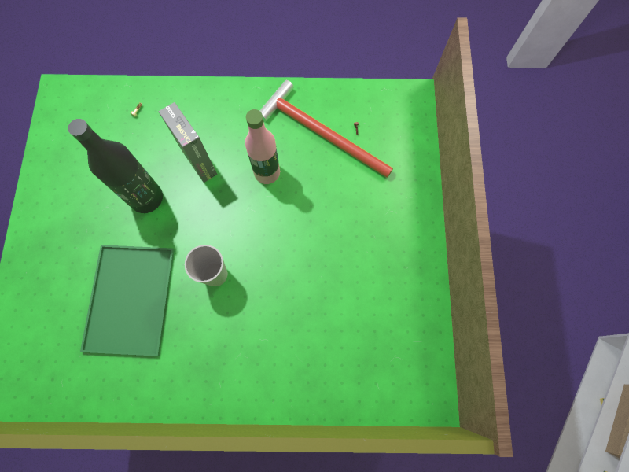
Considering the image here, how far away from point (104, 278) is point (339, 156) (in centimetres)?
57.3

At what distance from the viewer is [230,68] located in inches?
84.62

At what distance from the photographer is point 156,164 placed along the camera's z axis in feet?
3.325

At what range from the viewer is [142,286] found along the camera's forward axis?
0.931 metres

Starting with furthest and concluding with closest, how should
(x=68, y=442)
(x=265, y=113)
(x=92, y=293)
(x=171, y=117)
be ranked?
(x=265, y=113), (x=92, y=293), (x=171, y=117), (x=68, y=442)

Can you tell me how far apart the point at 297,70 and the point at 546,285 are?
1.480 meters

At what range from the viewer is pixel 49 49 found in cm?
217.5

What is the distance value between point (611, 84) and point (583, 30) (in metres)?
0.324

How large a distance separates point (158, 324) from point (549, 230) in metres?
1.692

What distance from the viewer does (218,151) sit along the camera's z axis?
1024 millimetres

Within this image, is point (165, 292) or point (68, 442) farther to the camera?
point (165, 292)

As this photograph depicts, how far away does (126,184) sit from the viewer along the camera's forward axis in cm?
84.1

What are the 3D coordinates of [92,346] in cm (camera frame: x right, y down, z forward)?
(-44.7, 22.2, 89.6)

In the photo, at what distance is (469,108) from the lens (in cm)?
84.6

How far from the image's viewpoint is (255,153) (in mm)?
866

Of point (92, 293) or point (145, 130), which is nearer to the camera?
point (92, 293)

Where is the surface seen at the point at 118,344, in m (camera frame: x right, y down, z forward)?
(-0.395, 0.219, 0.897)
